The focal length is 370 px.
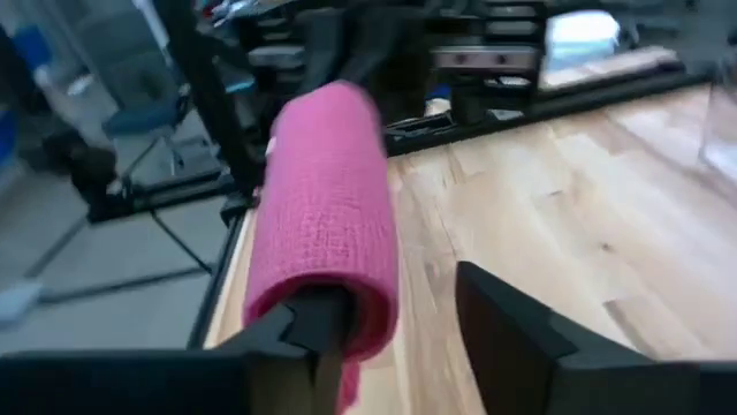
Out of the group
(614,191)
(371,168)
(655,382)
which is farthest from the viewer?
(614,191)

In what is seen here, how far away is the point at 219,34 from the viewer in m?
0.454

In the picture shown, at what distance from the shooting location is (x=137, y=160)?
2.751 metres

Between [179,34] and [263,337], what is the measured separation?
49.5 cm

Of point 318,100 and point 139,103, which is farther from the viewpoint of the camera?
point 139,103

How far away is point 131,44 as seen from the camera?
2307mm

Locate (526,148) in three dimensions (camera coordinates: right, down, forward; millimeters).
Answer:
(216, -84, 515)

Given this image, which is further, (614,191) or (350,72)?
(614,191)

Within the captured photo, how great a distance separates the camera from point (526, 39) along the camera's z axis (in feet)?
0.598

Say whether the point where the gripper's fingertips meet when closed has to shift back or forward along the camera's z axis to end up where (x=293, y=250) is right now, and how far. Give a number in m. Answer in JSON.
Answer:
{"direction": "back", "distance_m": 0.020}

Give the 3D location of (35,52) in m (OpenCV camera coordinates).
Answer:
(-2.588, -1.205, 2.854)

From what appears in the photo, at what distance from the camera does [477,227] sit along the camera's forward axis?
1.349 feet

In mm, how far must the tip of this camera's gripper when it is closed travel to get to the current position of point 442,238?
310

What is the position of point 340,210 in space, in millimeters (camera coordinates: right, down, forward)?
(-8, 0, 99)

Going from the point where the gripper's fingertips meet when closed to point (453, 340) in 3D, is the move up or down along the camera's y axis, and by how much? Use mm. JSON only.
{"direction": "down", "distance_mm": 91}

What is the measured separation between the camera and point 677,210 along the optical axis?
369 mm

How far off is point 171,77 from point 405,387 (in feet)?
8.859

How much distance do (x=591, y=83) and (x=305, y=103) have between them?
0.605 metres

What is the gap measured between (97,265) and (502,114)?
2.240 meters

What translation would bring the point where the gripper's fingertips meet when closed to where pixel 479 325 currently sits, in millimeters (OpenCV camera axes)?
(15, 8, -23)

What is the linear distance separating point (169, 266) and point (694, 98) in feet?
6.631

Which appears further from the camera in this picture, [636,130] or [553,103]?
[553,103]

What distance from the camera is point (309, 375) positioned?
59 mm

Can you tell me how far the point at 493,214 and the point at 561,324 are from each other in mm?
369

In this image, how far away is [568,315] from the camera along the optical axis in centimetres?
30.6

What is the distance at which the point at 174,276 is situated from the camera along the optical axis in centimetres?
178.0

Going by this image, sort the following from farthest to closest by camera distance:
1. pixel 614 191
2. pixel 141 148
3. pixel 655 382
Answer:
pixel 141 148 → pixel 614 191 → pixel 655 382
